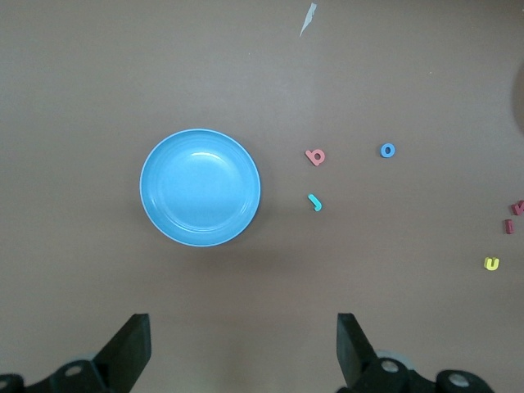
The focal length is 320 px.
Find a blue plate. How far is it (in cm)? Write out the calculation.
Position in the image: (199, 178)
Endpoints: (140, 187), (259, 187)
Size in the image = 259 - 140 = 119 px
Actual size ≈ 19.7 cm
Depth = focal length * actual size / size in the image = 320 * 19.7 / 119 = 53.0 cm
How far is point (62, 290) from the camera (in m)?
0.570
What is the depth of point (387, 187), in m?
0.570
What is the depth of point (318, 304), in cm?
60.4
